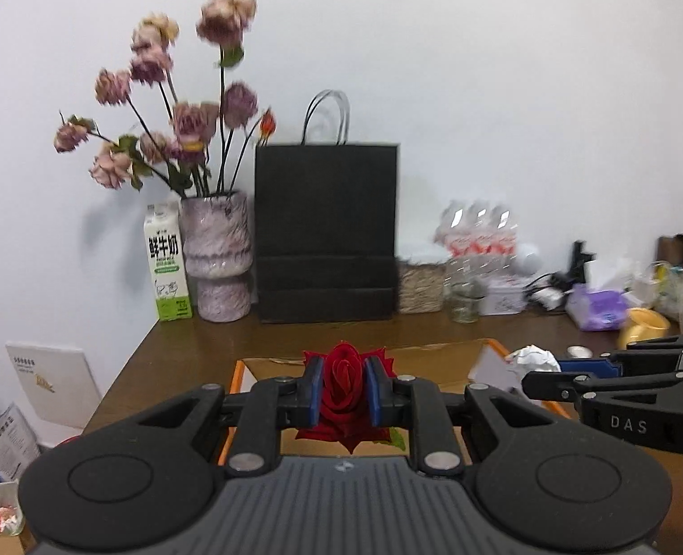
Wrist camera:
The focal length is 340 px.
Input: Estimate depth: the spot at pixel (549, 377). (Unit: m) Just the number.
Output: 0.160
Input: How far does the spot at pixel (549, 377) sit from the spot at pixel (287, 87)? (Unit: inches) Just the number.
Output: 25.7
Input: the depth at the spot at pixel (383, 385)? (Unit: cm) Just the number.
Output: 11.0
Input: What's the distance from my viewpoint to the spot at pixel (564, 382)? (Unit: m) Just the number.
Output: 0.149
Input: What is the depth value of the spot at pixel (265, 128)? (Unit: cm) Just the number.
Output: 42.4
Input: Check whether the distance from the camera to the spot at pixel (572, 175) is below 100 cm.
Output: yes
